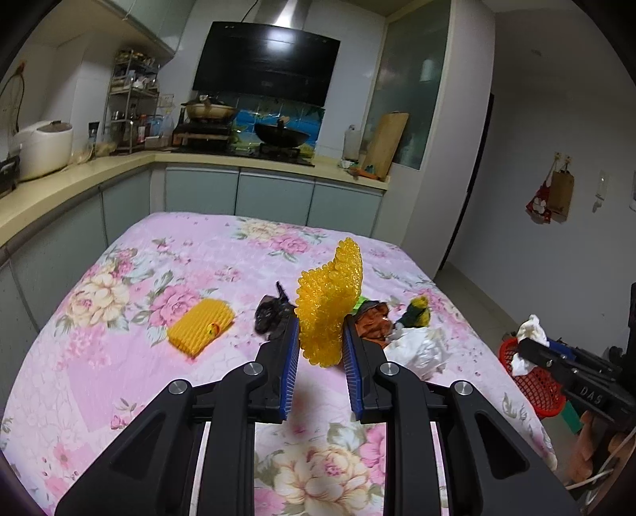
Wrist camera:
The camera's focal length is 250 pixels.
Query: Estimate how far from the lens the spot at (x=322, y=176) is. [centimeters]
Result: ~112.2 cm
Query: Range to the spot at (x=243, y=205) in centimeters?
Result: ~110.0 cm
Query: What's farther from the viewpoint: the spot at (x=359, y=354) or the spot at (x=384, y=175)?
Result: the spot at (x=384, y=175)
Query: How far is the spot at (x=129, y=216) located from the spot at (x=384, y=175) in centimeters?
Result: ~122.7 cm
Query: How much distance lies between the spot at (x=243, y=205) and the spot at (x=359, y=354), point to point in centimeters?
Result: ~112.0 cm
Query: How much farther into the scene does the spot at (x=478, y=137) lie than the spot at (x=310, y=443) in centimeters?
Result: ~72.6 cm
